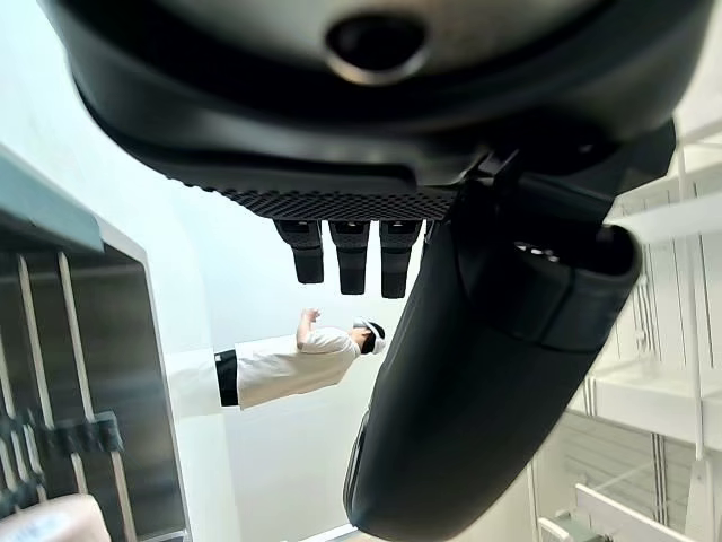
Depth-wise, how much farther is the spot at pixel (493, 337) than the spot at pixel (574, 52)?
2.1cm.
Depth-wise, how much farther is the spot at pixel (384, 500) than the spot at pixel (148, 162)?
2.1cm.
The spot at pixel (483, 445) closer than 10cm to the lens?
1: No 2: Yes
2: Yes
Can you tell how far the spot at pixel (439, 357) is from the camera?
1: 4.2cm 2: 6.7cm 3: 2.7cm
2: 6.7cm
Distance of the spot at pixel (483, 394) from camera < 9cm?
1: No 2: Yes
2: Yes
